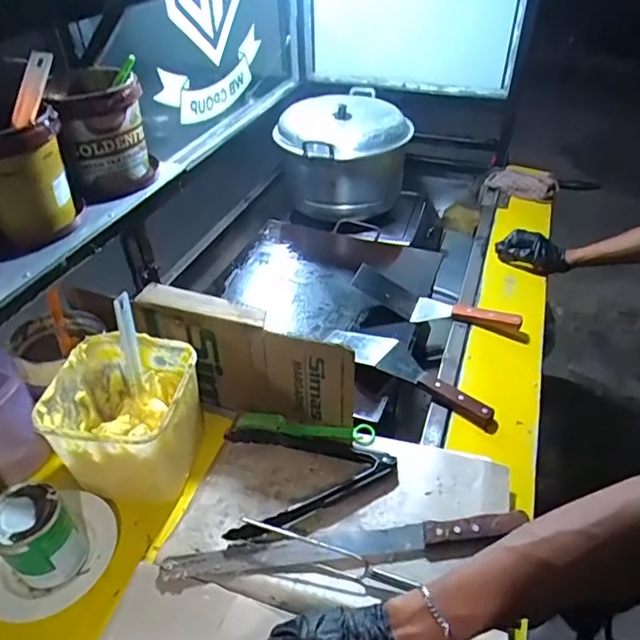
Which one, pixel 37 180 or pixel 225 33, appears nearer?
pixel 37 180

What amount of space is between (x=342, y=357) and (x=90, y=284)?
542 millimetres

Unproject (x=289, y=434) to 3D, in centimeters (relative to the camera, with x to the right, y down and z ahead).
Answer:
(-4.2, 15.6, 71.3)

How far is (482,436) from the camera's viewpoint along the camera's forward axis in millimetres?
743

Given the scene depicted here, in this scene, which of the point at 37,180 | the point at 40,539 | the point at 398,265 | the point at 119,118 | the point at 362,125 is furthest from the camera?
the point at 362,125

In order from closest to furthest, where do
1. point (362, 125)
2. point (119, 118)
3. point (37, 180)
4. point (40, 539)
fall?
1. point (40, 539)
2. point (37, 180)
3. point (119, 118)
4. point (362, 125)

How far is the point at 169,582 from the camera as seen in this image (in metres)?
0.57

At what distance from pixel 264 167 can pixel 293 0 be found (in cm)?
59.7

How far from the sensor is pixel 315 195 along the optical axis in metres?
1.28

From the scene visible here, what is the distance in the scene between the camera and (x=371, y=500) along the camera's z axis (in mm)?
647

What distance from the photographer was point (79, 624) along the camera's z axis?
1.836ft

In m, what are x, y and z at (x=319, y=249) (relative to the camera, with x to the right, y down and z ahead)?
(-0.001, -0.182, 1.341)

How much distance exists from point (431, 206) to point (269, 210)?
49.8cm

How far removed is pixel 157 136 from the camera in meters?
1.37

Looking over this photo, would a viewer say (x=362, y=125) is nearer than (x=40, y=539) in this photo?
No

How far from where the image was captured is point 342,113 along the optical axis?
4.248 ft

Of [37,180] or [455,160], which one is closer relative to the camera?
[37,180]

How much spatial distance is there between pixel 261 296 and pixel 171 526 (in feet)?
1.65

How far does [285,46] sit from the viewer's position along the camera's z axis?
156.6 centimetres

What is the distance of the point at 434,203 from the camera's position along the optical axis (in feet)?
5.14

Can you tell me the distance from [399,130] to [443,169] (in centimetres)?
36.4

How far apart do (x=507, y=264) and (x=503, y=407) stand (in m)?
0.39

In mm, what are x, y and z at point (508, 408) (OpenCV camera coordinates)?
(280, 131, 774)
